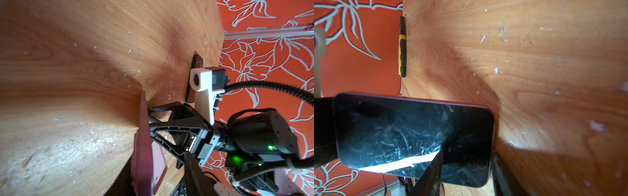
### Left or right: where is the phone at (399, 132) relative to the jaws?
Left.

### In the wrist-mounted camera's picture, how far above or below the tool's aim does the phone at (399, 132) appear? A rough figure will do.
Up: 12 millimetres.

